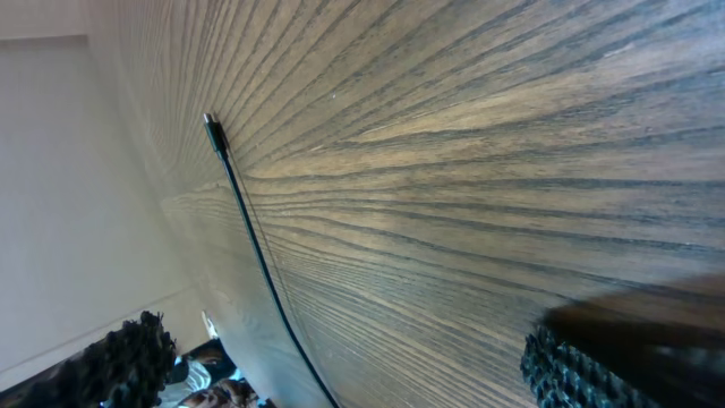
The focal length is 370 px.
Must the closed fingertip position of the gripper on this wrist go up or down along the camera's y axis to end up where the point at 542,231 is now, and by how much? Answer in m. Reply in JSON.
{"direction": "up", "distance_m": 0.028}

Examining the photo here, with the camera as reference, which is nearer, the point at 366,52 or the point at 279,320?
the point at 366,52

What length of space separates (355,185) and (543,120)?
0.079 metres

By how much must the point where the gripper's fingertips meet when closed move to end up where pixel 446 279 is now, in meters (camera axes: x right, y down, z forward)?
(0.029, -0.010, 0.026)

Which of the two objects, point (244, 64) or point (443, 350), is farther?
point (244, 64)

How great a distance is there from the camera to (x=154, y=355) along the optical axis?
86mm

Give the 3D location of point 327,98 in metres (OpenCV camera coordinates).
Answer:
(-0.011, -0.039, 0.136)

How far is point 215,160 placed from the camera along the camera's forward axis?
11.76 inches

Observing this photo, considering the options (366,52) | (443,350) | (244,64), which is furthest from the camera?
(244,64)

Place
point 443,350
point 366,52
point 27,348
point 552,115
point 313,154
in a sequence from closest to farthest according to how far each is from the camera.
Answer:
point 552,115, point 366,52, point 443,350, point 313,154, point 27,348

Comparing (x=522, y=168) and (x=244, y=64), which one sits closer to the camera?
(x=522, y=168)

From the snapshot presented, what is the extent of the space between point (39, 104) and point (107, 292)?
17.54 inches

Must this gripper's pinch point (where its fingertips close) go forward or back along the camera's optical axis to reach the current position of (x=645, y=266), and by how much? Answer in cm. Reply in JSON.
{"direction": "back", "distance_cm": 2.4}

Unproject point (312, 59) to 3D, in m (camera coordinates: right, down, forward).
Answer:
(-0.017, -0.053, 0.135)

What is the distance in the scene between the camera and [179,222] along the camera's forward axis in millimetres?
673

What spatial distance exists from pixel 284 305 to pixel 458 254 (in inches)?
8.57

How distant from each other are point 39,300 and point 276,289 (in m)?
0.815

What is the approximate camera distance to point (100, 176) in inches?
33.63

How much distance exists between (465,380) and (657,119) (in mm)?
109

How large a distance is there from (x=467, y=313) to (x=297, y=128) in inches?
4.07

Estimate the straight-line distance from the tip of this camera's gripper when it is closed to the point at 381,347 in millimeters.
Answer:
96

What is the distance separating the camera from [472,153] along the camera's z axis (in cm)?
9.4

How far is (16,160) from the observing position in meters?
0.776

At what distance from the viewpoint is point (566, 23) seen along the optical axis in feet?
0.217

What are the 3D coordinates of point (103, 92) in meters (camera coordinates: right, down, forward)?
(-0.614, -0.266, 0.877)

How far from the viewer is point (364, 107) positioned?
122 mm

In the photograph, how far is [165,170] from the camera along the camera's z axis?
1.837 feet
